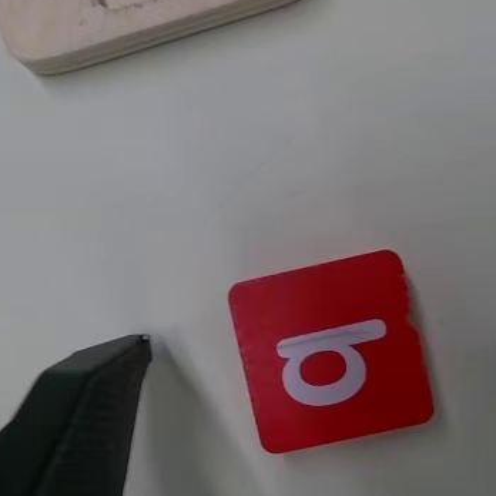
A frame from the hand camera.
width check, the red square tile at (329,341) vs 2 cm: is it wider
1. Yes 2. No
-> 1
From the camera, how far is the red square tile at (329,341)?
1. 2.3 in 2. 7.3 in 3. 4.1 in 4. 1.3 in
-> 3
